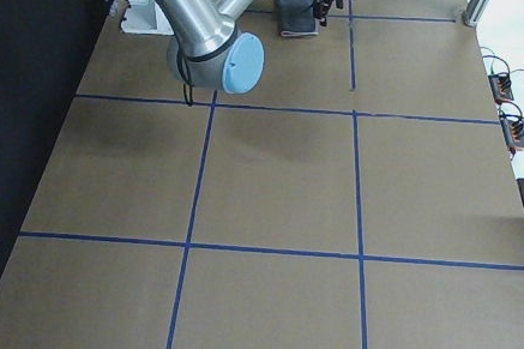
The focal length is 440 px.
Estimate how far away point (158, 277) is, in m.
0.981
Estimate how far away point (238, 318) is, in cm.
93.1
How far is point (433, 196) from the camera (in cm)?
109.3
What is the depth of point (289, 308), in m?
0.943
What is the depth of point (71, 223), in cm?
105.1
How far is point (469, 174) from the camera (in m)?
1.125
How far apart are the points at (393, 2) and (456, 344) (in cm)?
105.1
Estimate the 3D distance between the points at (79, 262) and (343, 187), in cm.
64.1
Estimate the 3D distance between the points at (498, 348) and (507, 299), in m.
0.107
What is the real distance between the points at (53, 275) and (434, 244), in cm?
86.4
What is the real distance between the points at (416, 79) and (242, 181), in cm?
60.2
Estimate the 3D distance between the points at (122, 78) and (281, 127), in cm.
49.7
